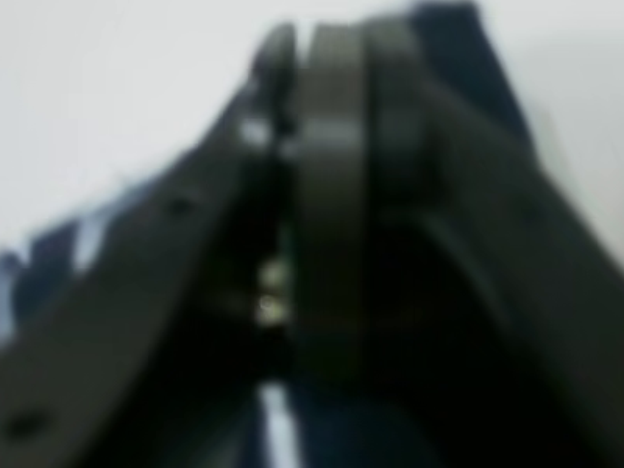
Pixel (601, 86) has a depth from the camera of fifteen centimetres.
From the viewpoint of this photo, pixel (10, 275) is twenty-two centimetres away.
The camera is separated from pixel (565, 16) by fifteen centimetres.
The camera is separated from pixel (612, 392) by six centimetres.
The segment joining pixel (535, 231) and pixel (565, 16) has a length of nine centimetres.
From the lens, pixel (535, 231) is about eight centimetres away.
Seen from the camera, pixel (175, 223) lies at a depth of eight centimetres.
